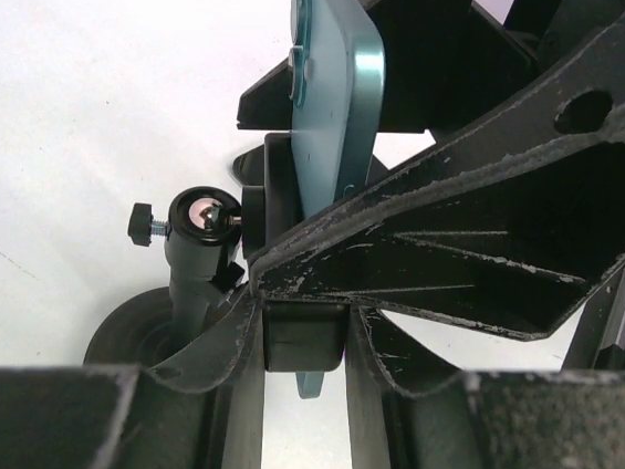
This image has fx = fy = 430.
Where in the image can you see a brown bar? I don't see the brown bar anywhere in the frame.
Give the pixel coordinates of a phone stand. (194,249)
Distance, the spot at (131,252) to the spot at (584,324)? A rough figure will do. 17 inches
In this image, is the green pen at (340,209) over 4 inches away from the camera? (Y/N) I can't spot any green pen.
